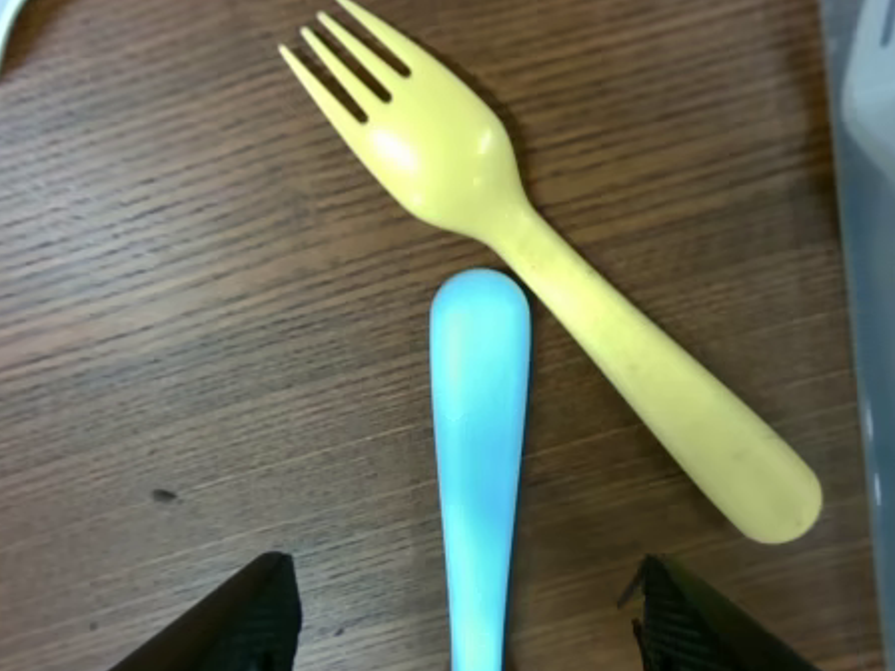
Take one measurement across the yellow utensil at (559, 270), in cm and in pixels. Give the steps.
Physical span ≈ 13.6 cm
Endpoints: (388, 99), (812, 523)
Apparent span = √((812 − 388)² + (523 − 99)²) = 600 px
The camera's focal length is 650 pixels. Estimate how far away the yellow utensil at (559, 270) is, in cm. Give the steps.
Depth = focal length × physical span / apparent span = 650 × 13.6 / 600 = 14.7 cm
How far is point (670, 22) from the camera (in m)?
0.137
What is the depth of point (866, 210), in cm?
14.6
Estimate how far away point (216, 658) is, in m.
0.067
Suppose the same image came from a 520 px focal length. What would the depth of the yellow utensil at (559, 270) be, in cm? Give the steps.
Depth = focal length × physical span / apparent span = 520 × 13.6 / 600 = 11.8 cm
